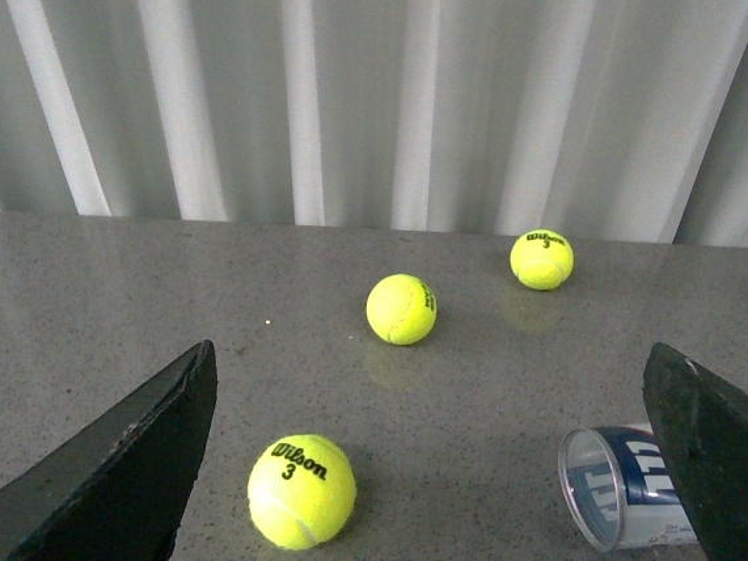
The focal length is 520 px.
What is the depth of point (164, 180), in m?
0.704
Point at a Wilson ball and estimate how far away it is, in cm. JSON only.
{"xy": [301, 492], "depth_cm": 31.0}
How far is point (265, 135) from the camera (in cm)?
67.2
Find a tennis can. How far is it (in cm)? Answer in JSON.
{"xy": [620, 486], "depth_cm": 29.9}
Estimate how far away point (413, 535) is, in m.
0.350
